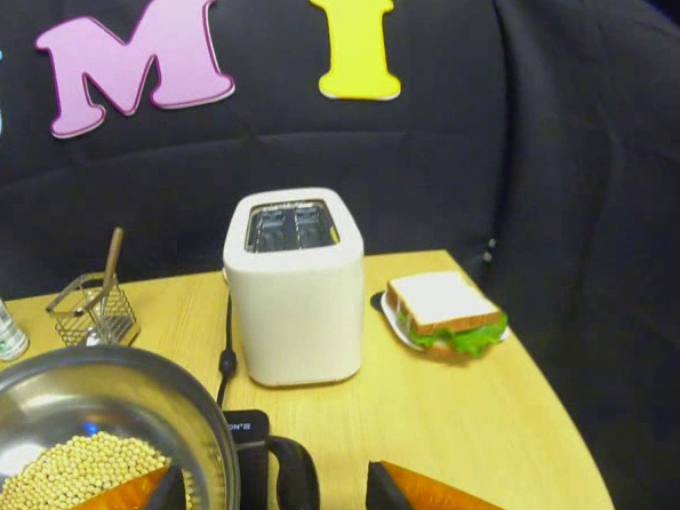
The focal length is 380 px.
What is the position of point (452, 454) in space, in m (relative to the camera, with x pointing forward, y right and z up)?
(0.273, 0.112, -0.195)

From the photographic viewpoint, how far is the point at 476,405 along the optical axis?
32.6 centimetres

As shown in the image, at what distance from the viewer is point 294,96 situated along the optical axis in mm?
651

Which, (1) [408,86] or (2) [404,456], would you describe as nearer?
(2) [404,456]

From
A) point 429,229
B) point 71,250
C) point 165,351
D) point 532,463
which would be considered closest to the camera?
point 532,463

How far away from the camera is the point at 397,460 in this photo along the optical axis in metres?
0.272

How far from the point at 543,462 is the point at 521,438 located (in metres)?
0.038

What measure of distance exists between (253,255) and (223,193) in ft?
1.460

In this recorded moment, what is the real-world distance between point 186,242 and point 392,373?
549mm

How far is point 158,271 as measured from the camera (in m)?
0.737

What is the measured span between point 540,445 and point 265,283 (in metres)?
0.315

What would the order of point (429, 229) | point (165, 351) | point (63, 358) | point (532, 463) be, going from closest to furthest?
point (63, 358) → point (532, 463) → point (165, 351) → point (429, 229)

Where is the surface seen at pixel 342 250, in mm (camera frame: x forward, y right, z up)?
(311, 2, 4)

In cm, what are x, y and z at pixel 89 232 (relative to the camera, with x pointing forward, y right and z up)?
(65.2, -53.0, 7.7)

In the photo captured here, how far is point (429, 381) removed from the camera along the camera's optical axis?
0.363 metres

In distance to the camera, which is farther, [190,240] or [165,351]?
[190,240]

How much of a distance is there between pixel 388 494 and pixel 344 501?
184mm

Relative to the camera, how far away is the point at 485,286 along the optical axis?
38.45 inches

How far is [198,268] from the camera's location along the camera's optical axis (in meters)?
0.758

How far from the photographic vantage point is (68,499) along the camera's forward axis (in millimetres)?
148

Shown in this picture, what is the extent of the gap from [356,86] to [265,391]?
25.50 inches

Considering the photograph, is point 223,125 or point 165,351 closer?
point 165,351

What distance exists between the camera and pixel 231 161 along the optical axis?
2.222 feet
